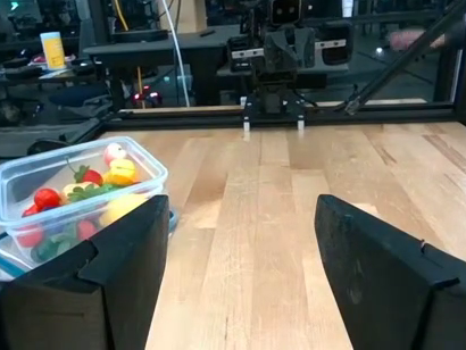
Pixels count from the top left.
Does the produce at pixel (118, 203) lie on the left-hand or right-hand side of the gripper?
left
Would the gripper still be short of the produce at pixel (118, 203) after advancing 5.6 inches in the direction it points? Answer yes or no.
yes
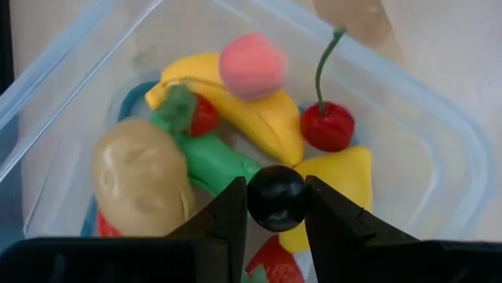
Does the red cherry at pixel (328, 128) lie on the left-hand or right-hand side of the gripper?
right
Would the gripper still be short of the tupperware at pixel (129, 35) after advancing 3 inches in the direction it points? Answer yes or no.
yes
